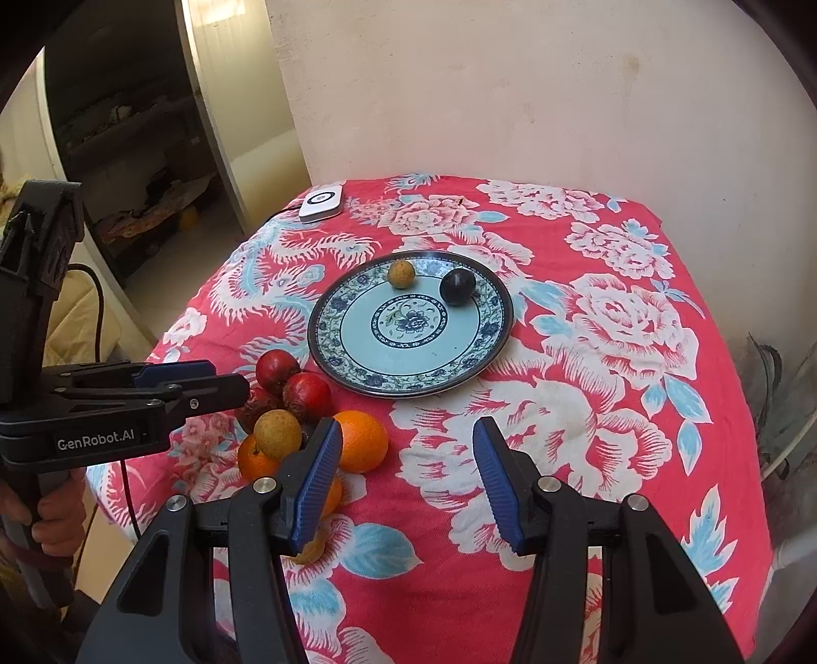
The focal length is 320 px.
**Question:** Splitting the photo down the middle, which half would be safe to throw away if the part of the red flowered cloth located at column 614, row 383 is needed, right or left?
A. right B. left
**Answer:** B.

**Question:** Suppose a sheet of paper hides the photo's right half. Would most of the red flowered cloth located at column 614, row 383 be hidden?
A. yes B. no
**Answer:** A.

